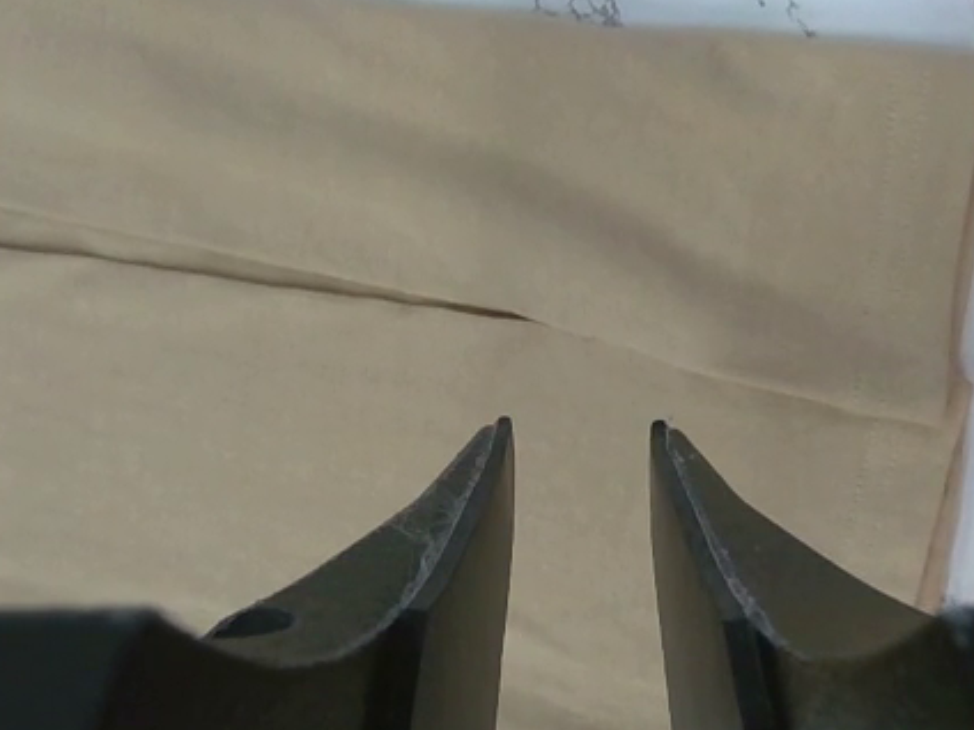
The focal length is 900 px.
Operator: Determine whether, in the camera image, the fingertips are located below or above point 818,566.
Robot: The fingertips appear above point 818,566 in the camera image.
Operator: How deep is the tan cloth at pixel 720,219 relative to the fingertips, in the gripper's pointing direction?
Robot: 0.102 meters or so.
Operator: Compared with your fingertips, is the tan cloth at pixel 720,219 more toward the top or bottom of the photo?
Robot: The tan cloth at pixel 720,219 is nearer the top of the photo than the fingertips.
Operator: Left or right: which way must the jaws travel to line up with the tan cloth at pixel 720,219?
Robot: Confirmed: right.
